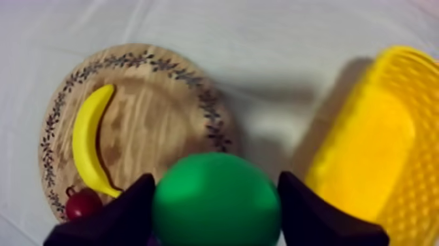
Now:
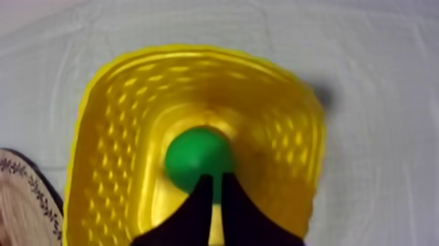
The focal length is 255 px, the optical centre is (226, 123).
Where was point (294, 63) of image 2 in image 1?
out of view
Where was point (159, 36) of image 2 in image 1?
[367, 31]
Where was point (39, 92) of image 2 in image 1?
[238, 15]
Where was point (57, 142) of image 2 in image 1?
[250, 70]
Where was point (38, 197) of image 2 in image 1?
[208, 114]
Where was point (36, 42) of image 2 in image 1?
out of view
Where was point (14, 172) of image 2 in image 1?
[178, 78]
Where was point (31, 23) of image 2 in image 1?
out of view
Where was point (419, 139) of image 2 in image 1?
out of view
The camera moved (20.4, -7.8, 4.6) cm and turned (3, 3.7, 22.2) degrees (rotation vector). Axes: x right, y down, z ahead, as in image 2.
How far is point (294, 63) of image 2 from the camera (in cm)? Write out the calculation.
Match in image 1: out of view, so can't triangulate
Depth by eye ≈ 27.7 cm
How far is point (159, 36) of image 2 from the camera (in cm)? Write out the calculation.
Match in image 1: (367, 31)
Lens distortion: too large to triangulate
Depth by eye ≈ 28.6 cm
